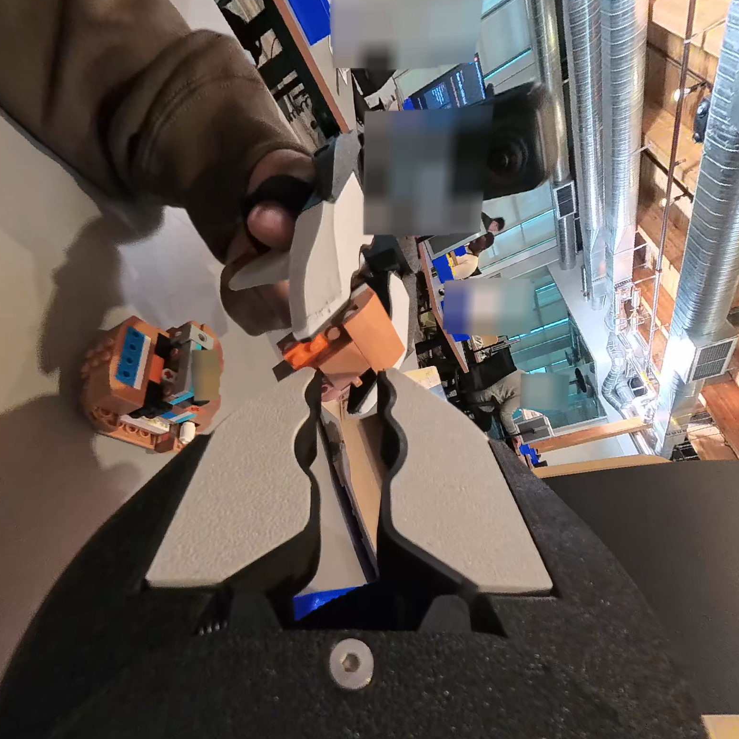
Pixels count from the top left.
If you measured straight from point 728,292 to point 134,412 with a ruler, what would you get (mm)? approx. 4493 millimetres
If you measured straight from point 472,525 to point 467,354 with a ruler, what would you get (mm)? approx. 4444 millimetres
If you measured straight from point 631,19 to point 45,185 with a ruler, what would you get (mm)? approx. 5381 millimetres
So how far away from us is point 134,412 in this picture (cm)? approx. 18.7 centimetres
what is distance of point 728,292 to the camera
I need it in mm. approx. 3405 millimetres
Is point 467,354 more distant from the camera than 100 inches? yep
